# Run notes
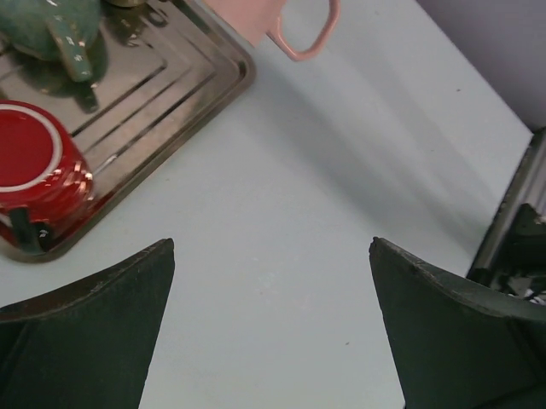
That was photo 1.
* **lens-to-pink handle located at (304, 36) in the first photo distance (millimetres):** 487
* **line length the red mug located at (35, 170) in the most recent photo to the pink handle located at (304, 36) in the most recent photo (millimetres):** 397
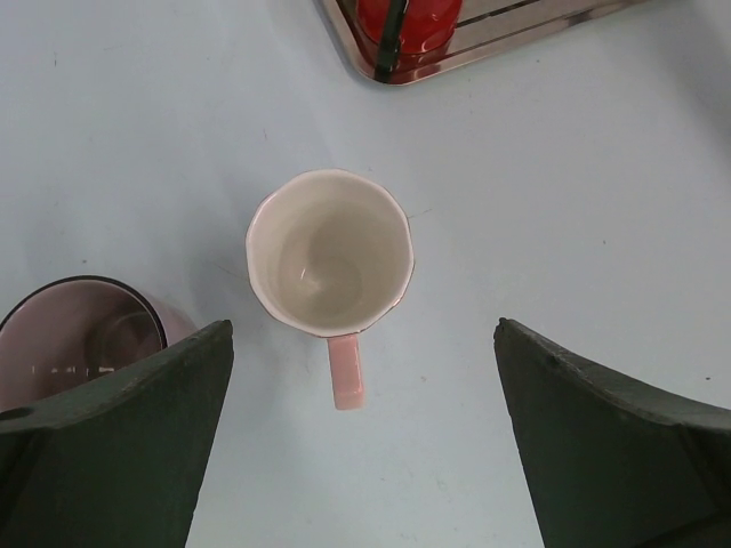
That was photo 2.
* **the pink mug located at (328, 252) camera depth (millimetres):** 312
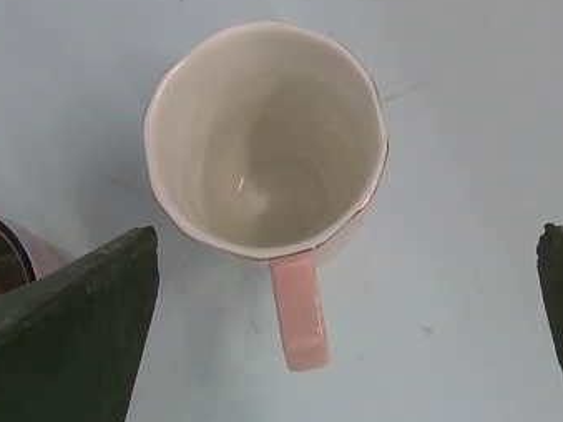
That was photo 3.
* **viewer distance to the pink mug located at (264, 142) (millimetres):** 306
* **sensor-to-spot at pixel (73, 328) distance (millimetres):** 111
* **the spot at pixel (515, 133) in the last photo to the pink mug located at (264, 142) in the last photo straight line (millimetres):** 133
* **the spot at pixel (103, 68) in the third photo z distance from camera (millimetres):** 351
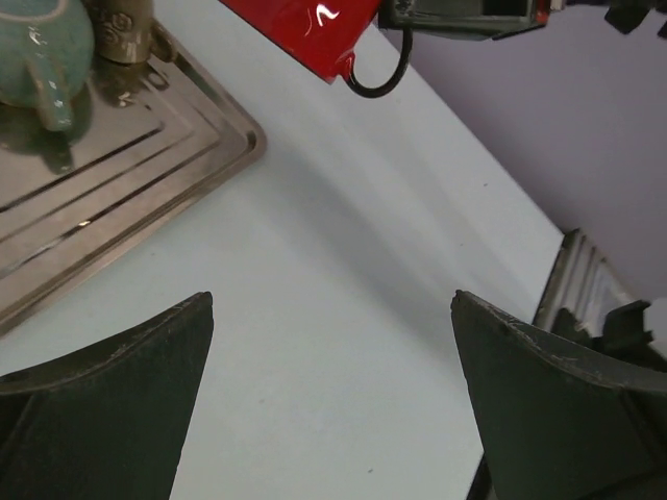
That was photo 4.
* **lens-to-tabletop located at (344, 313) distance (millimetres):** 441
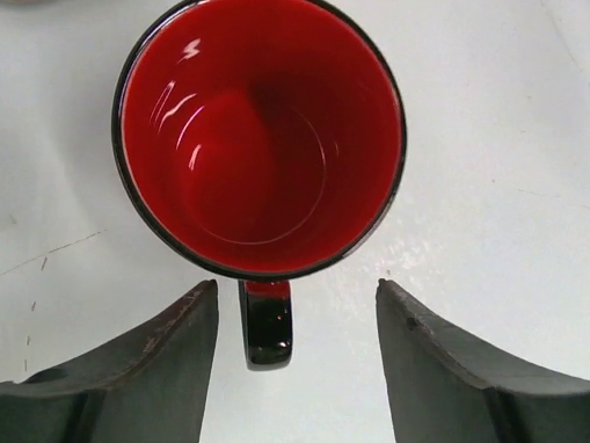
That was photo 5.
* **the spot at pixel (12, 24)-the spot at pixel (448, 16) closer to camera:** spot at pixel (12, 24)
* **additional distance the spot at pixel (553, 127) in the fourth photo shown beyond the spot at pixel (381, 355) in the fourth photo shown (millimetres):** 252
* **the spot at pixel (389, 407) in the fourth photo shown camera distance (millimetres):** 423
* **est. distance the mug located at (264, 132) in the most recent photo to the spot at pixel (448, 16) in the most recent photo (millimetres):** 121
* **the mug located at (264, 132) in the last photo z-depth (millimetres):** 201
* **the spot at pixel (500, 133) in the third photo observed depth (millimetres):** 330
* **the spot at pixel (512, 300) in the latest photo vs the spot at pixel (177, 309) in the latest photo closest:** spot at pixel (177, 309) in the latest photo
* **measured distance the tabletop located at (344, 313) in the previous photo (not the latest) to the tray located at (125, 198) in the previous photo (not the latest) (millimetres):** 243
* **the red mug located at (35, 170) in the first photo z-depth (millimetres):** 247
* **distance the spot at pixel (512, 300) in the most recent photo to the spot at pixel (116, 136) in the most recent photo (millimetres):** 211
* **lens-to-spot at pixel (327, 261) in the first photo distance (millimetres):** 419
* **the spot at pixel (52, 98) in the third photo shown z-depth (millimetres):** 349
